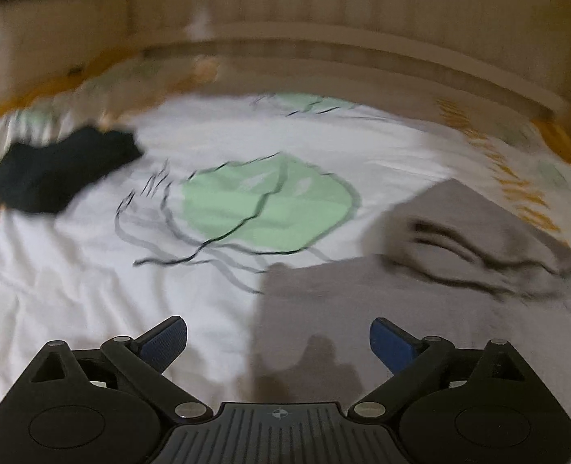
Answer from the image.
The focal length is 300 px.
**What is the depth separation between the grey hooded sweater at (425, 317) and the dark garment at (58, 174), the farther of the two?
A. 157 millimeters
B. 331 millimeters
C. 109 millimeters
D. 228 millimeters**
C

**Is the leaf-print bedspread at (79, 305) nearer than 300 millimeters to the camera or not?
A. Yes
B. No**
A

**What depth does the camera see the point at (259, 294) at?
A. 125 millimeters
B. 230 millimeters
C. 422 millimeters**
B

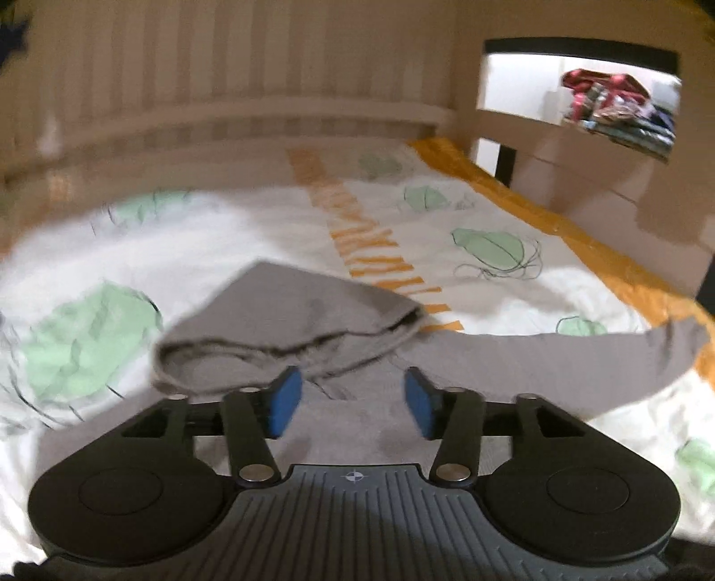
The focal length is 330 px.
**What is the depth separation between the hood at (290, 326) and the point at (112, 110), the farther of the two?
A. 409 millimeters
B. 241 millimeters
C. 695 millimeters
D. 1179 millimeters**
A

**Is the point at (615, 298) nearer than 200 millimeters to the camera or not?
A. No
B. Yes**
A

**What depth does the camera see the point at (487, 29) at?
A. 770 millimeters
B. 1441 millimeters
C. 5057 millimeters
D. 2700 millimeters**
A

